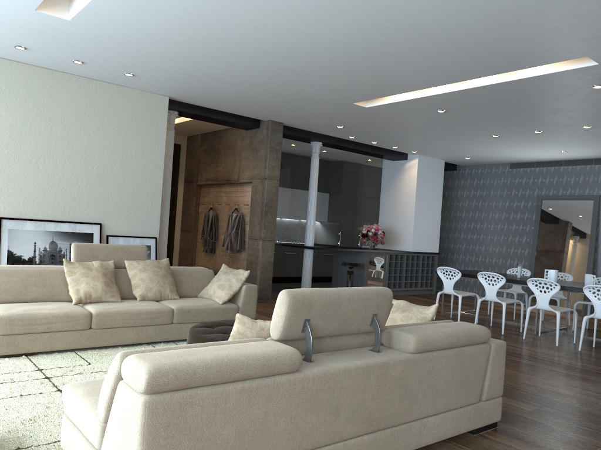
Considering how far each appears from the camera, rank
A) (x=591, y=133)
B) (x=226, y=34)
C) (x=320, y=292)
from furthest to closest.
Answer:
(x=591, y=133)
(x=226, y=34)
(x=320, y=292)

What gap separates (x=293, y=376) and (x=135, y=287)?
345cm

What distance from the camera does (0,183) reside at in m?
6.11

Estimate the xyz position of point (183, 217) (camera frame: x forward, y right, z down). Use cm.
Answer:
(1071, -241, -15)

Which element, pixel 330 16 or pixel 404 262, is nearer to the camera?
pixel 330 16

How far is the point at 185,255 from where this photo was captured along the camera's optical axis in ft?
34.6

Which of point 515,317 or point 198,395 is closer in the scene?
point 198,395

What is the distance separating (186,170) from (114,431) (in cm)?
900

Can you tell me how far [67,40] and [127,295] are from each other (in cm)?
268

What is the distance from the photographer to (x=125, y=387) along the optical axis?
6.72 feet

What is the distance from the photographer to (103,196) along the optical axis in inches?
270

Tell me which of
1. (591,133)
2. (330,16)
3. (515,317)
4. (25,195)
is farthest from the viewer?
(515,317)

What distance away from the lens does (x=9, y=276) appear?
4.79 meters

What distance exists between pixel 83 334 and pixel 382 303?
2973 mm

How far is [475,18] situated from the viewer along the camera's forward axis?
13.4 ft

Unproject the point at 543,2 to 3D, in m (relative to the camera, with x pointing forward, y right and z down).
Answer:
(3.73, 1.74, -1.60)

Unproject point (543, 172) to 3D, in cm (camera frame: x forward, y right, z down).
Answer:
(1073, 502, -108)

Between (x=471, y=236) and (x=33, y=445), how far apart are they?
1068 centimetres

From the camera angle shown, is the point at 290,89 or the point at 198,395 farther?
the point at 290,89

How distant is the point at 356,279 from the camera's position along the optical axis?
1029 cm

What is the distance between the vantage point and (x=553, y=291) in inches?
261

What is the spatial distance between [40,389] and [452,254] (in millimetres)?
10264

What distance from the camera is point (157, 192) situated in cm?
734
